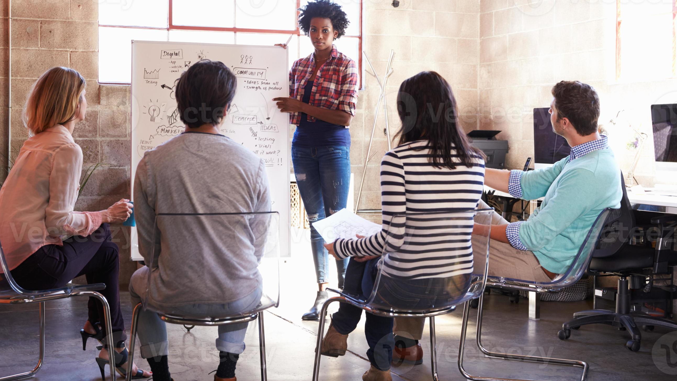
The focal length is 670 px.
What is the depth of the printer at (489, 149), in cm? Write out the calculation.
Edges: (479, 130), (502, 168)
True span ≈ 33.0 cm
Span in pixels = √((502 - 479)² + (168 - 130)²) = 44 px
Distance = focal length · true span / span in pixels = 670 · 33.0 / 44 = 502.5 cm
